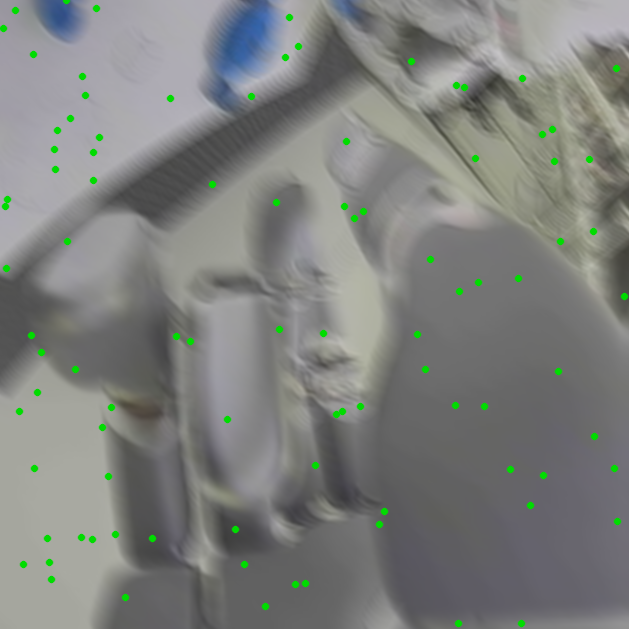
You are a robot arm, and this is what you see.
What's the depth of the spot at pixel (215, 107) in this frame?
The spot at pixel (215, 107) sits about 31.5 cm away.
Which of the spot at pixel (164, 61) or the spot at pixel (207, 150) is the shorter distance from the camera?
The spot at pixel (164, 61) is closer.
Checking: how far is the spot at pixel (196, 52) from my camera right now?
Around 23.7 cm.
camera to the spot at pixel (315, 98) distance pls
56.9 cm.
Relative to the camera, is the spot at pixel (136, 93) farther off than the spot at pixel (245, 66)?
No
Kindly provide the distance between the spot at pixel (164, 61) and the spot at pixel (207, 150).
My estimate is 16.0 cm.
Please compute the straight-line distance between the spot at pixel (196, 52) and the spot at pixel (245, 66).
Roughly 4.3 cm in a straight line.
